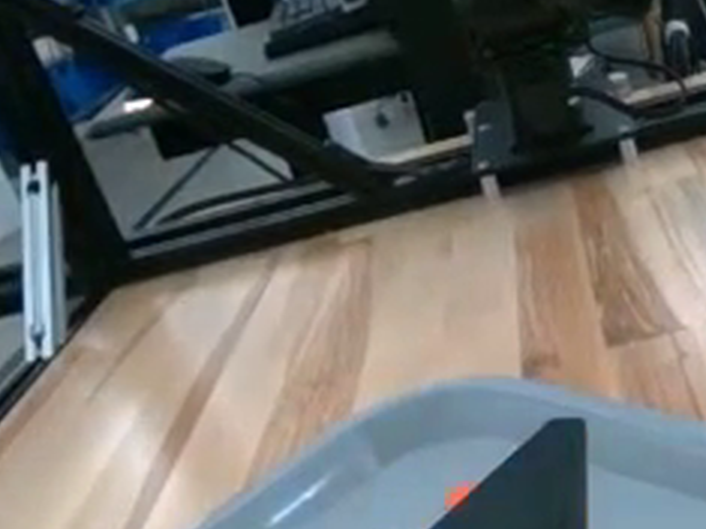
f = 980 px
Tell me whether pixel (434, 488) is closer to the camera than pixel (91, 196). (yes/no)
Yes.
Pixel (85, 302) — depth? Tell me briefly.
It's about 80.2 cm away.
Of the two, pixel (127, 401) and pixel (662, 497), which one is farther back? Tell me briefly.
Probably pixel (127, 401).
